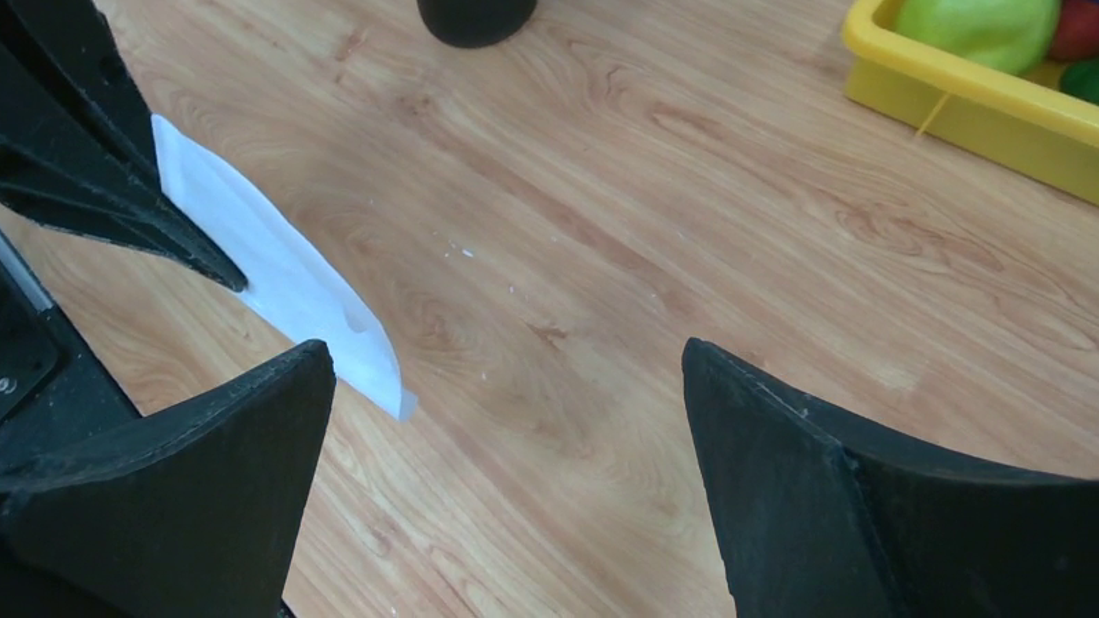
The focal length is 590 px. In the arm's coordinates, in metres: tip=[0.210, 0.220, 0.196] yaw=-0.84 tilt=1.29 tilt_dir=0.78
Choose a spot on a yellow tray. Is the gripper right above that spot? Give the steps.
Yellow tray: pixel (1007, 117)
Where the gripper would land: (562, 452)
Offset right in the image ~ 0.233 m
Offset up in the image ~ 0.147 m
Image right, in the arm's axes = (cos(yaw), sin(yaw)) = (cos(-0.84), sin(-0.84)) = (0.667, -0.745)
Image up, in the arm's axes = (-sin(yaw), cos(yaw)) = (0.745, 0.667)
Move = offset right * image right + offset up * image up = 0.233 * (0.667, -0.745) + 0.147 * (0.745, 0.667) = (0.265, -0.076) m
Target = tip + move = (0.210, 0.220) + (0.265, -0.076) = (0.475, 0.144) m
Distance to move = sqrt(0.265**2 + (-0.076)**2) = 0.276 m
Lined up (within 0.02 m)? 0.276 >= 0.02, so no
